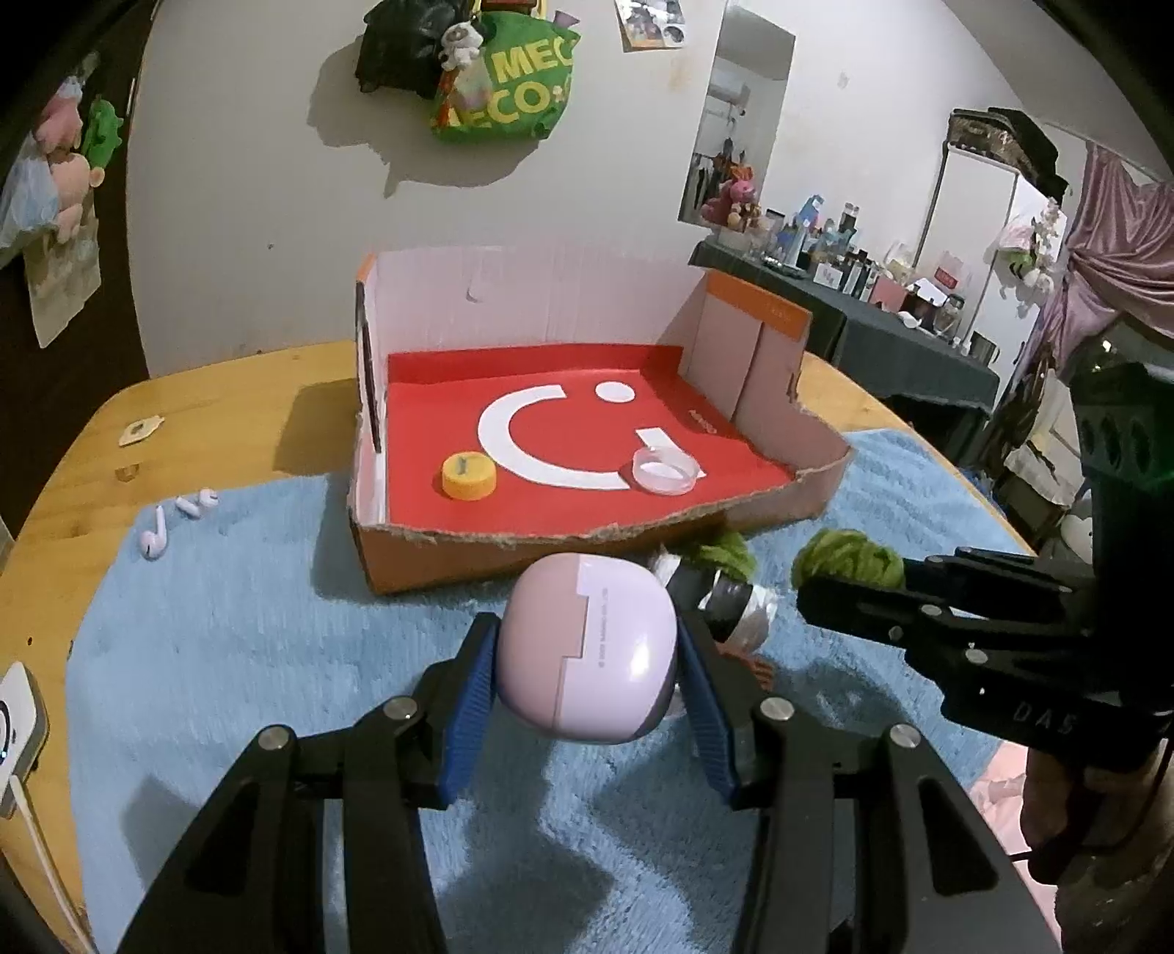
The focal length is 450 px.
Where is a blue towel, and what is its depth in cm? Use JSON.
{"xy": [254, 624], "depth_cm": 15.9}
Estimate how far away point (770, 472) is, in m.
0.29
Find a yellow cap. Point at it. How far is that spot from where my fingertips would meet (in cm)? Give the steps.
Where the fingertips would meet: at (587, 626), depth ~ 13.1 cm
Yellow cap: at (467, 475), depth ~ 23.4 cm
Ahead = object depth - fingertip depth = 23.4 - 13.1 = 10.3 cm
Right of the fingertips ~ -6.4 cm
Down from the fingertips ~ -5.3 cm
Distance = sqrt(ahead**2 + right**2 + down**2) = sqrt(10.3**2 + (-6.4)**2 + (-5.3)**2) = 13.2 cm
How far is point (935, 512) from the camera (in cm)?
31.5
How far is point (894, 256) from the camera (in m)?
1.42
